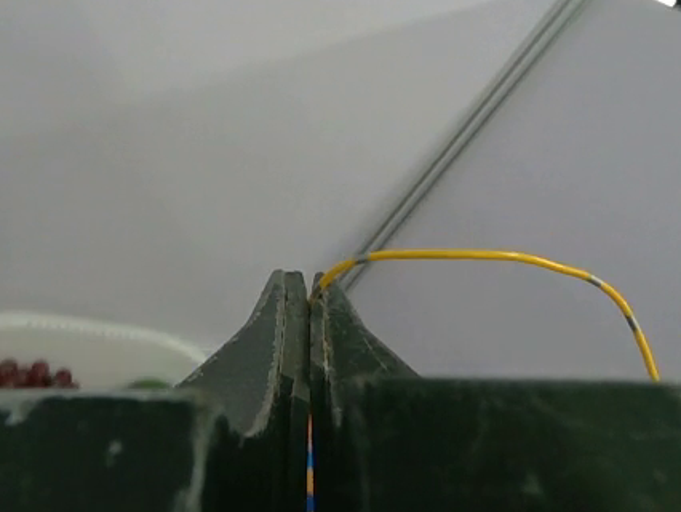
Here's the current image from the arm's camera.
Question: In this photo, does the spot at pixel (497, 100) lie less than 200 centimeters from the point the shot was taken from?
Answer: Yes

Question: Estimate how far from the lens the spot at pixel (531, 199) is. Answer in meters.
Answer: 1.01 meters

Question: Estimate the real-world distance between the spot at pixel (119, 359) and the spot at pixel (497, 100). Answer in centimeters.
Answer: 74 centimeters

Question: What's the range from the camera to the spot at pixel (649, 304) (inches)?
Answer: 34 inches

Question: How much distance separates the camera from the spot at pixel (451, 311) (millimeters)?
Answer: 1067 millimeters

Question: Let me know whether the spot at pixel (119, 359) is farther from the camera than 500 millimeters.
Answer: Yes

